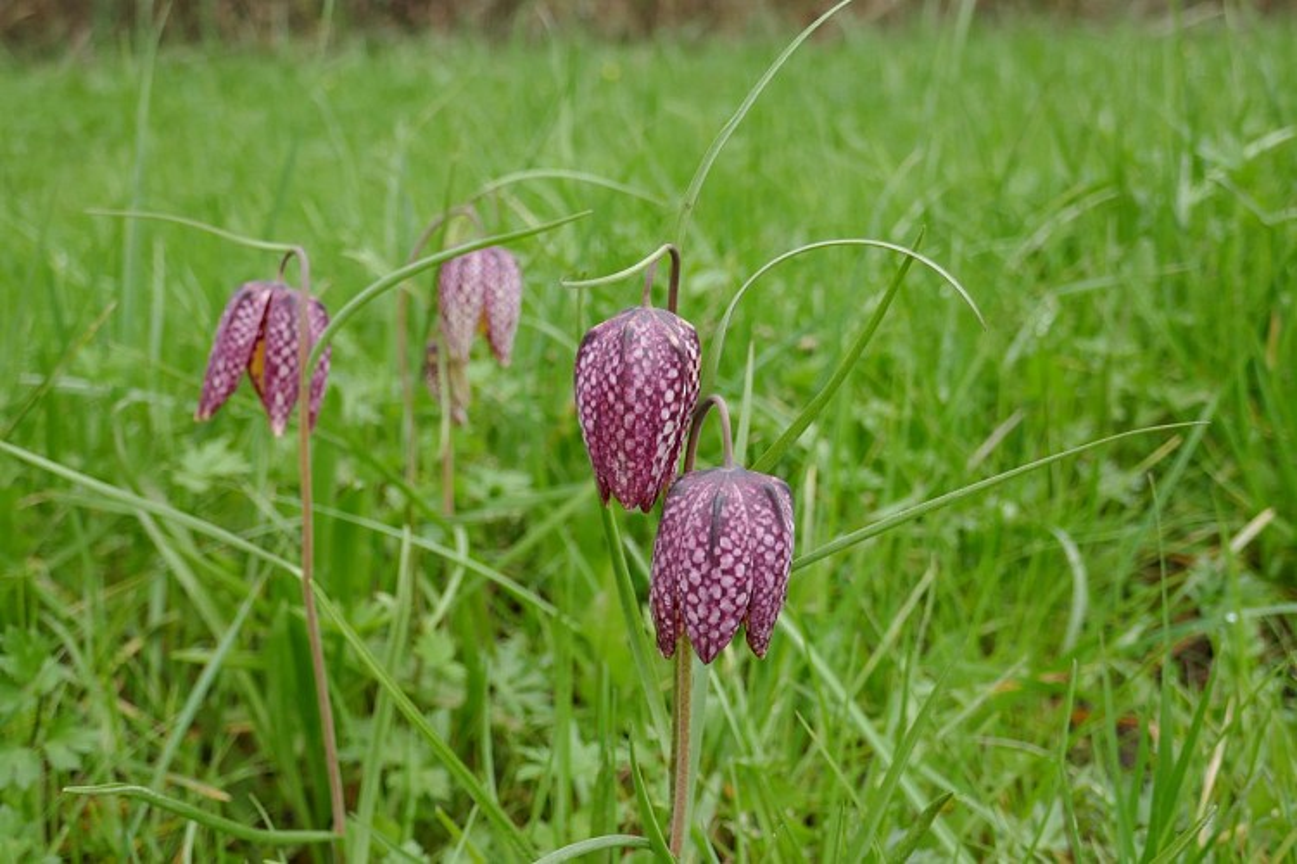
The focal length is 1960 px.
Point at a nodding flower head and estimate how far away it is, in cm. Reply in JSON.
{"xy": [722, 555], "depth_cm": 35.1}
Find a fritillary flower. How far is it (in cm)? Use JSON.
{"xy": [636, 400], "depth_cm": 35.4}
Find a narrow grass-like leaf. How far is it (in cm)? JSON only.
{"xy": [966, 493], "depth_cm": 34.5}
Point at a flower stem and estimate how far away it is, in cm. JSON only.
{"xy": [306, 559], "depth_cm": 41.1}
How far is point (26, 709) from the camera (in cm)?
46.9
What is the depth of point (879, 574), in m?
0.546
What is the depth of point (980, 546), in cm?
57.2
